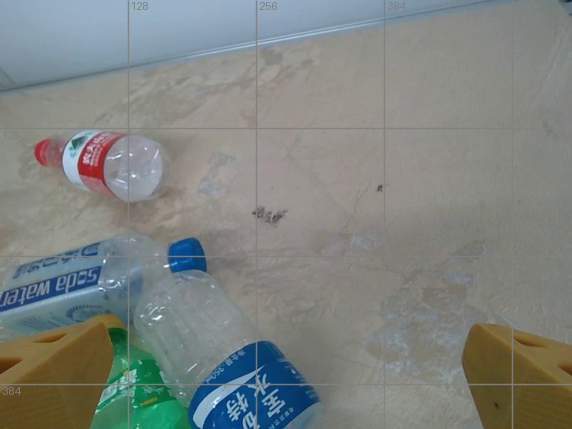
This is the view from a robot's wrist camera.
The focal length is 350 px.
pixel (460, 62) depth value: 37.1 cm.
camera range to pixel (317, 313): 25.6 cm.
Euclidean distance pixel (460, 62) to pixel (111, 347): 41.2 cm.
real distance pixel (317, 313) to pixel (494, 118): 24.0 cm.
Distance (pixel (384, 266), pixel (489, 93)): 21.1 cm.
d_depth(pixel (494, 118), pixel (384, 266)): 5.5 cm.
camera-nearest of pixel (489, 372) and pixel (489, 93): Pixel (489, 372).
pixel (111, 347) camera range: 9.7 cm.
